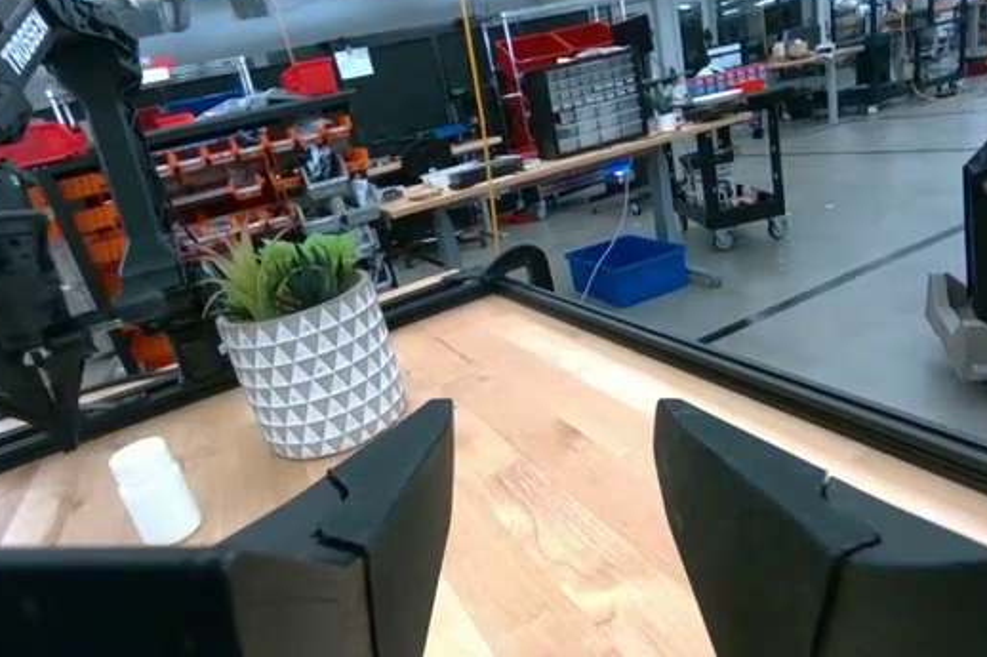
Would taping a card over the left half of the image leave the basket seen at [644, 273] mostly uncovered?
yes
Which side edge, right or left, would the potted plant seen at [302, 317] leave the frame through if it took the longest horizontal path out?
right
